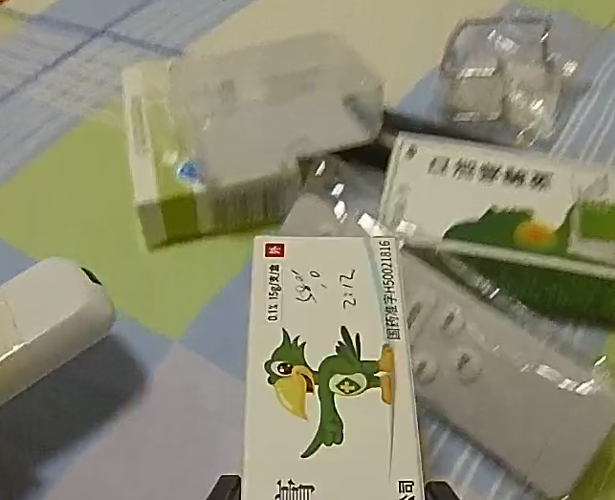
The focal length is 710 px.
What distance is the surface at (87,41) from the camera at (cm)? It's 45 cm away.
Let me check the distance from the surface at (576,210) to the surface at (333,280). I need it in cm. Roughly 14 cm.
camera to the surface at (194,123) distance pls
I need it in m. Estimated at 0.33 m.
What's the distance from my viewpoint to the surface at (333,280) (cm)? It's 16 cm away.
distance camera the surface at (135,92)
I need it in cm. That's 35 cm.
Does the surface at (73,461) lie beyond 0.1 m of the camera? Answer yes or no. yes
